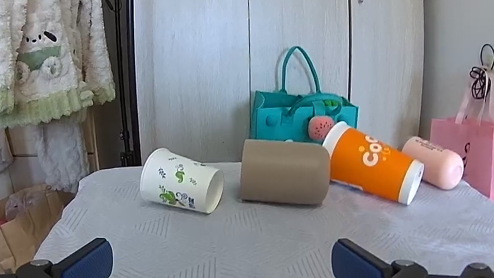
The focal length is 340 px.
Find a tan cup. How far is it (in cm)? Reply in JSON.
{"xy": [283, 173], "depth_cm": 39.0}
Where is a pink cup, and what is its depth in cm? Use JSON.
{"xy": [433, 161], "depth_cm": 44.7}
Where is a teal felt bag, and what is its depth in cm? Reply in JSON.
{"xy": [298, 114], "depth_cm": 87.4}
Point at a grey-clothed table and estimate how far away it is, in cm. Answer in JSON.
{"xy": [215, 244], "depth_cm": 33.2}
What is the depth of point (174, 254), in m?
0.317
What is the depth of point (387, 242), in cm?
32.0
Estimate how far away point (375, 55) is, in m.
1.075
